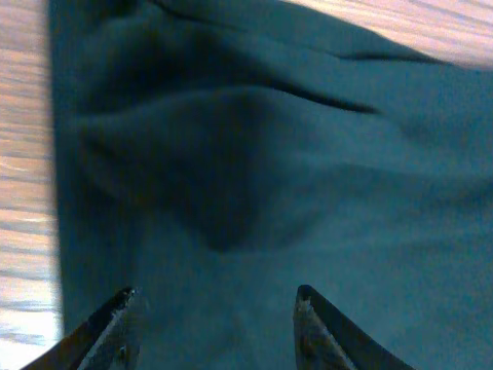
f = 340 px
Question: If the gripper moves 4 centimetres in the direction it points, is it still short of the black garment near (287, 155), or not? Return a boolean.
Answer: True

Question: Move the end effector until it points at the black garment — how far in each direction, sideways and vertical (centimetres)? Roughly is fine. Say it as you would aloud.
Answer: Right: four centimetres; up: one centimetre

